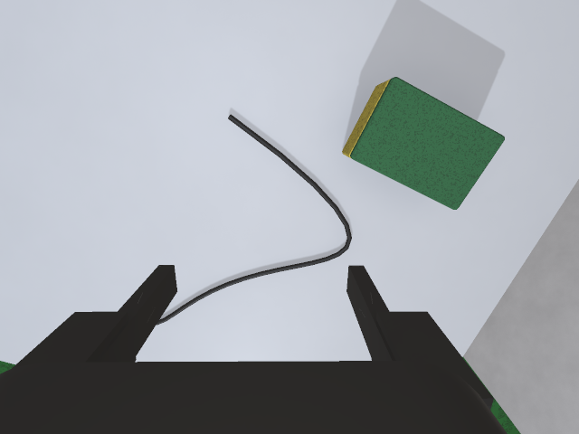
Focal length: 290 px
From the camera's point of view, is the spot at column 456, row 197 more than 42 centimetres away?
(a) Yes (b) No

b

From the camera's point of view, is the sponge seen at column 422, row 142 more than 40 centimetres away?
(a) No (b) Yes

a

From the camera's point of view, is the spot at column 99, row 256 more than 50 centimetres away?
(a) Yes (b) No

b

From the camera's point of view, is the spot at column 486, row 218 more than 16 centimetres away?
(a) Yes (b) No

a

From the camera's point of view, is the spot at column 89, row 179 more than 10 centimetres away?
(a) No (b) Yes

b

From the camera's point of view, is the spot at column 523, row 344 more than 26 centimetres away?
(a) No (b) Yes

b

